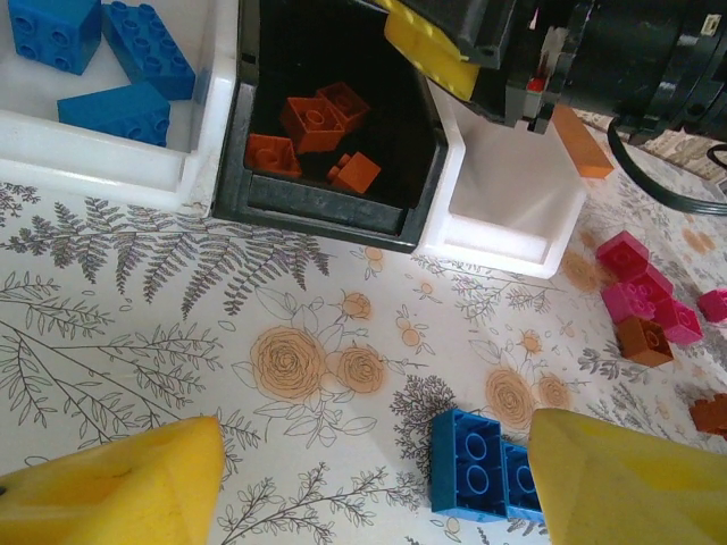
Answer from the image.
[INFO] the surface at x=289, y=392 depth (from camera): 219 millimetres
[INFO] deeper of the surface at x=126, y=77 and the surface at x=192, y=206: the surface at x=126, y=77
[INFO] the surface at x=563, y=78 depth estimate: 172 millimetres
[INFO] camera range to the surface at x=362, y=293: 272 millimetres
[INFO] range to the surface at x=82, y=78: 255 millimetres
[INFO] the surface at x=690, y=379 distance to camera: 390 millimetres
